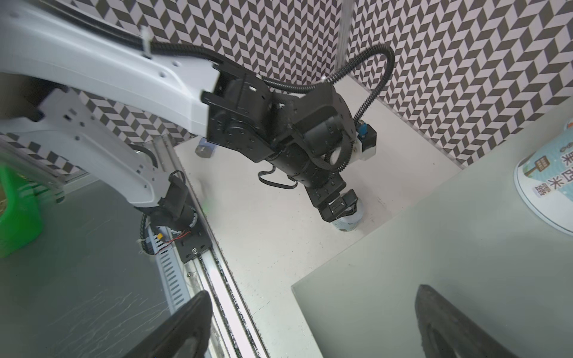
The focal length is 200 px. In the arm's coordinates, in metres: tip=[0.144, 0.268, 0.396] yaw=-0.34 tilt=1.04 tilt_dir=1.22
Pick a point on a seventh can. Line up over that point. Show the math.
Seventh can: at (348, 223)
Where the gripper would land: (304, 310)
Error right in the picture ~ 0.109 m
Error up in the picture ~ 0.184 m
Picture right, in the arm's axes = (cos(yaw), sin(yaw)) = (cos(-0.34), sin(-0.34)) = (0.943, -0.333)
Picture up, in the arm's axes = (-sin(yaw), cos(yaw)) = (0.333, 0.943)
Move = error right * picture right + error up * picture up = 0.109 * (0.943, -0.333) + 0.184 * (0.333, 0.943) = (0.164, 0.137) m
New position = tip + move = (0.144, 0.268) + (0.164, 0.137) = (0.308, 0.405) m
Distance to move = sqrt(0.164**2 + 0.137**2) = 0.214 m
Lined up before the move (within 0.02 m)? 0.214 >= 0.02, so no
